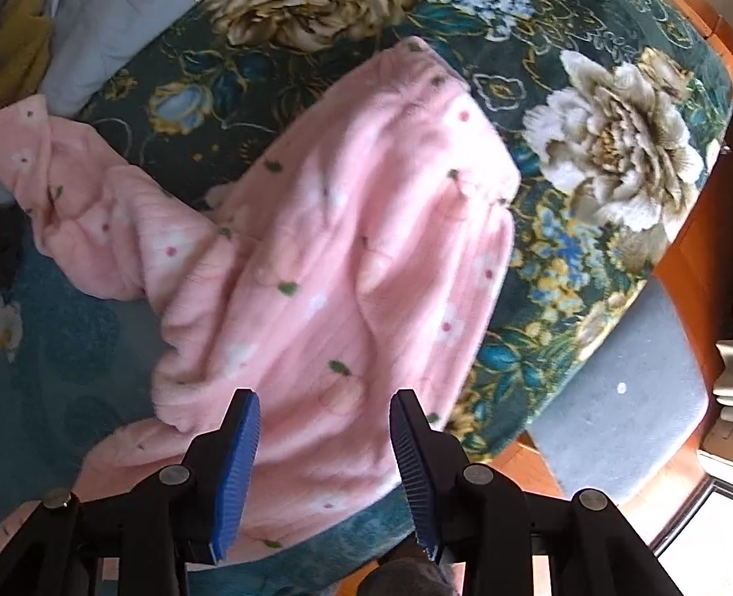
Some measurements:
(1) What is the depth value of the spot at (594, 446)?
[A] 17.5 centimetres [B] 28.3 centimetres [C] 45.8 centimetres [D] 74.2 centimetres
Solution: C
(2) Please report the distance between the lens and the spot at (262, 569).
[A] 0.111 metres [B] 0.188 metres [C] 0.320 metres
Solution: C
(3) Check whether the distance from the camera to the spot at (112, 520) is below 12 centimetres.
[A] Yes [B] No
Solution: A
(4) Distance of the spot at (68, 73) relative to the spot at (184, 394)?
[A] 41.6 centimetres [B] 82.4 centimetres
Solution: A
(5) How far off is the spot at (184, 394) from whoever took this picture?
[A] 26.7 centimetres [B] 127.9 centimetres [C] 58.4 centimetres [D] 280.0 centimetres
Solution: A
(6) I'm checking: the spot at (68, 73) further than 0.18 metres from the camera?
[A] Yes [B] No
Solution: A
